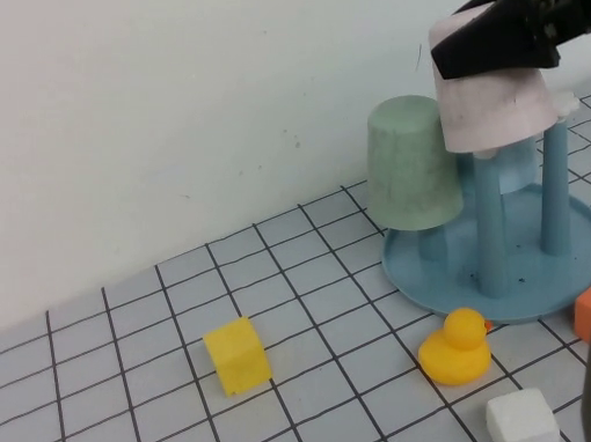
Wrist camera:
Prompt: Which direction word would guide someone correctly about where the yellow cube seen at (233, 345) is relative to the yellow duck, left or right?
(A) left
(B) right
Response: A

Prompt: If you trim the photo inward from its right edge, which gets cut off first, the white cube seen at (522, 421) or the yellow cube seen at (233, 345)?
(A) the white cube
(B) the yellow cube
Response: A

